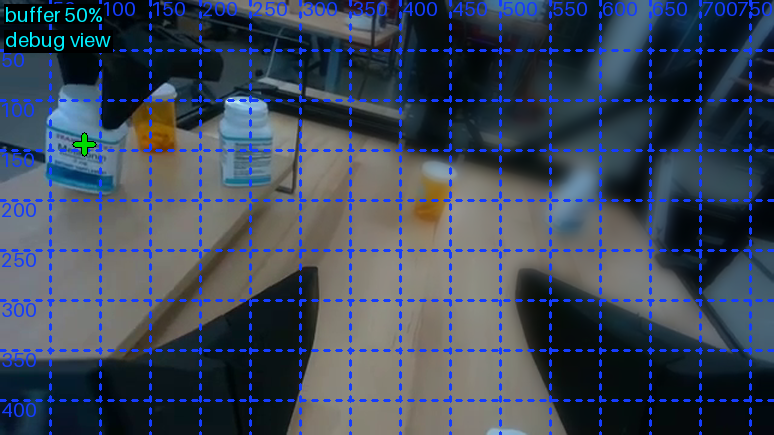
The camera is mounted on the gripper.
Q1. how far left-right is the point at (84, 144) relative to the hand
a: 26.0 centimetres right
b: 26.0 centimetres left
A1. b

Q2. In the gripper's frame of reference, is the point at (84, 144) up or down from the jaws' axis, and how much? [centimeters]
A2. 0.7 centimetres up.

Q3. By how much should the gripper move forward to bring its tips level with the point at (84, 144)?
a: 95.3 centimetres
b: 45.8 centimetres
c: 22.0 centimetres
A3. c

